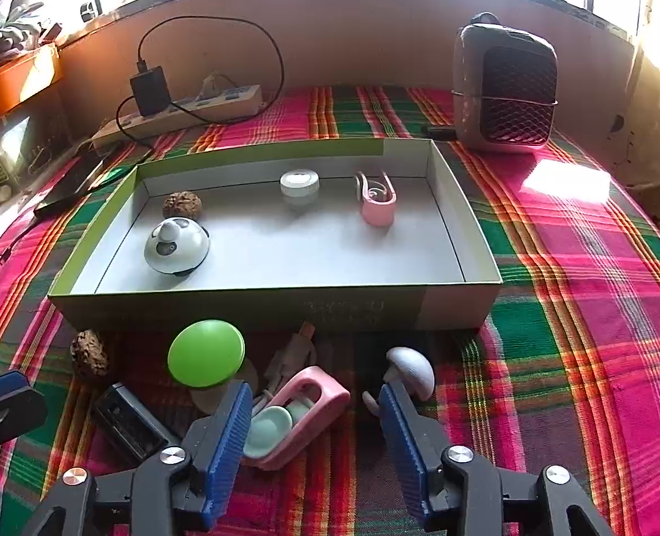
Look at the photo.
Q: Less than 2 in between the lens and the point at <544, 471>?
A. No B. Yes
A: A
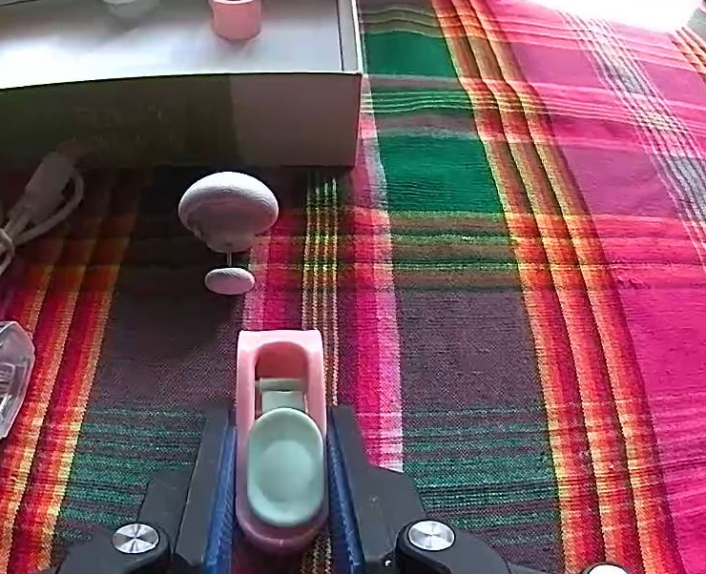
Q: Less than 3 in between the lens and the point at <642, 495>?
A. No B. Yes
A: A
